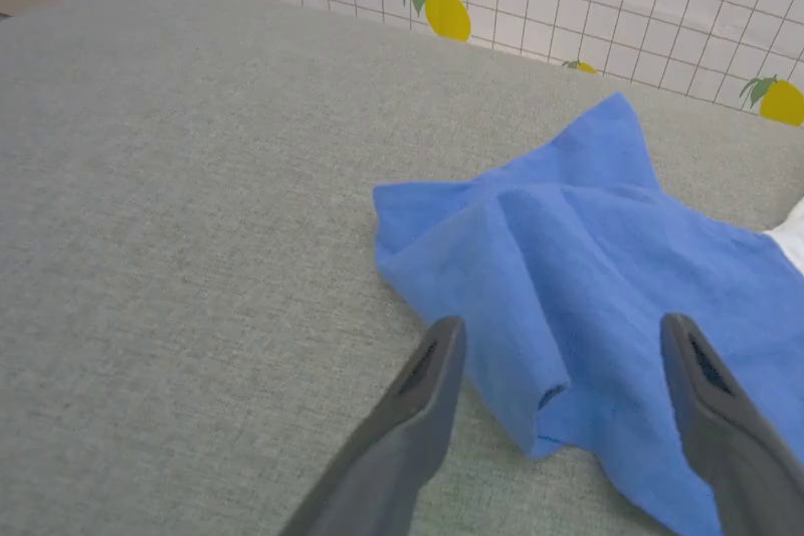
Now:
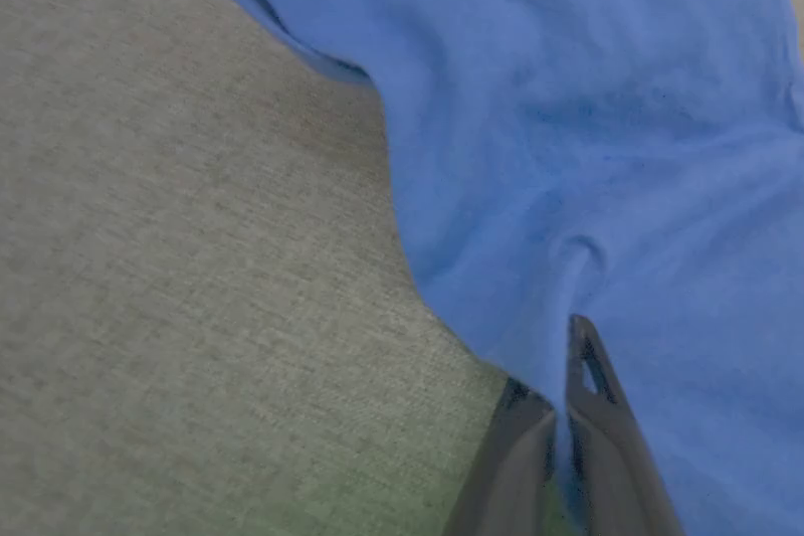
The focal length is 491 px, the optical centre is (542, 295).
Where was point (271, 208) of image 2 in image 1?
[223, 277]
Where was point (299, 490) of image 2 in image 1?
[257, 443]
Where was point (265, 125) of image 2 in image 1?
[214, 226]
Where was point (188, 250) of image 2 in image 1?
[166, 310]
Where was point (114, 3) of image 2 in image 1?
[93, 163]
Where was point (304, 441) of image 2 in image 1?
[258, 414]
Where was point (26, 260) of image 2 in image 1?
[51, 330]
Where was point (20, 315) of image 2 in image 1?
[50, 363]
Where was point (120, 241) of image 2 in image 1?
[117, 310]
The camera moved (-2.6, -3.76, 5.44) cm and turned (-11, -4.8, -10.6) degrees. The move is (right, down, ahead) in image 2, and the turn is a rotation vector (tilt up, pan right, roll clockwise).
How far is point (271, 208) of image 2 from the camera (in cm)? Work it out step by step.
Match in image 1: (223, 277)
Lens distortion: small
Corrected for the turn = (223, 277) rotated by (11, 4.8, 10.6) degrees = (285, 130)
Parallax in y = 130 − 208 = -78 px
Pixels from centre = 130 − 295 = -165 px
Depth = (focal length × move down − pixels from centre × move ahead) / parallax = (491 × (-3.76) − (-165) × 5.44) / (-78) = (-1846.16 − (-897.6)) / (-78) = -948.56 / (-78) = 12.2 cm
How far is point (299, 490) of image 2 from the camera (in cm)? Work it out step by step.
Match in image 1: (257, 443)
Lens distortion: small
Corrected for the turn = (257, 443) rotated by (11, 4.8, 10.6) degrees = (304, 294)
Parallax in y = 294 − 490 = -196 px
Pixels from centre = 294 − 295 = -1 px
Depth = (focal length × move down − pixels from centre × move ahead) / parallax = (491 × (-3.76) − (-1) × 5.44) / (-196) = (-1846.16 − (-5.44)) / (-196) = -1840.72 / (-196) = 9.4 cm
